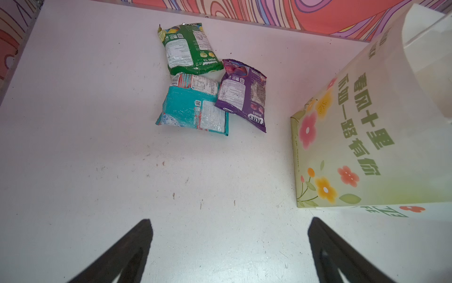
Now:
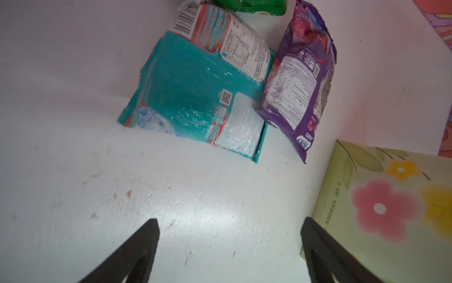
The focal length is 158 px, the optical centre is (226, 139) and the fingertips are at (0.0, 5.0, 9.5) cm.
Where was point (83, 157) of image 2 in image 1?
[142, 147]
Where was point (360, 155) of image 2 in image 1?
[298, 114]
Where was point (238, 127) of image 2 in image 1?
[209, 116]
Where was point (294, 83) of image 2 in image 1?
[230, 88]
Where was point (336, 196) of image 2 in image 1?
[296, 145]
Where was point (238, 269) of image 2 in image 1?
[241, 215]
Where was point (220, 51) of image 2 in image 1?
[191, 87]
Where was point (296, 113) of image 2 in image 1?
[238, 101]
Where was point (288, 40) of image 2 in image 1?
[226, 75]
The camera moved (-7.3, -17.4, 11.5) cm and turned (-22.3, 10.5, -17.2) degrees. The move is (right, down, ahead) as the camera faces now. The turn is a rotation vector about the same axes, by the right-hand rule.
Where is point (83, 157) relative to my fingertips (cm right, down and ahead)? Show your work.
In image 1: (142, 147)
Lens distortion: small
With the camera's turn undone = (142, 147) rotated by (22.3, -10.5, 17.2) degrees = (101, 43)
Disparity in y = 43 - 157 = -114 px
Pixels from centre = 43 - 139 = -96 px
Depth = (focal length * move down - pixels from centre * move ahead) / disparity = (158 * (-17.4) - (-96) * 11.5) / (-114) = (-2749.2 - (-1104)) / (-114) = -1645.2 / (-114) = 14.4 cm
Right of the camera = (x - centre x) * depth / focal length = (83 - 226) * 14.4 / 158 = -13.0 cm
Down from the camera = (y - centre y) * depth / focal length = (157 - 139) * 14.4 / 158 = 1.6 cm
From the fingertips = (right, down, depth) - fingertips = (-13.0, 1.6, 14.4) - (0.0, 5.0, 9.5) = (-13.0, -3.4, 4.9) cm
Between the fingers? no
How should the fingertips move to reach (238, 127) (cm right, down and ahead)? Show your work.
In image 1: (209, 116)
Lens distortion: small
With the camera's turn undone = (209, 116) rotated by (22.3, -10.5, 17.2) degrees = (193, 34)
Disparity in y = 34 - 127 = -93 px
Pixels from centre = 34 - 139 = -105 px
Depth = (focal length * move down - pixels from centre * move ahead) / disparity = (158 * (-17.4) - (-105) * 11.5) / (-93) = (-2749.2 - (-1207.5)) / (-93) = -1541.7 / (-93) = 16.6 cm
Right of the camera ~ 1.2 cm
Down from the camera ~ -1.1 cm
From the fingertips = (right, down, depth) - fingertips = (1.2, -1.1, 16.6) - (0.0, 5.0, 9.5) = (1.2, -6.1, 7.1) cm
Between the fingers? no
